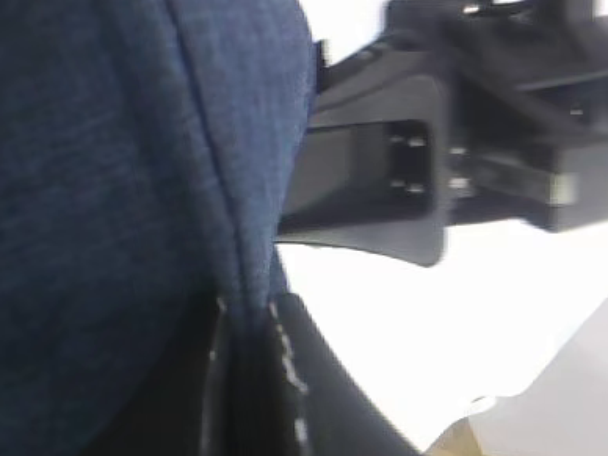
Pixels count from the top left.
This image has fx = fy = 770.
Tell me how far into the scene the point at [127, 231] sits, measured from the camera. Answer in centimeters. 10.7
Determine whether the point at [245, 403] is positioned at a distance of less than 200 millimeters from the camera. yes
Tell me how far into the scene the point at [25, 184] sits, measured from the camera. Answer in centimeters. 10.1
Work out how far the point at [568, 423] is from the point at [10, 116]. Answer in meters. 1.494
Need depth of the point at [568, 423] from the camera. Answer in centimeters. 146.2
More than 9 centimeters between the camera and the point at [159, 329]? yes
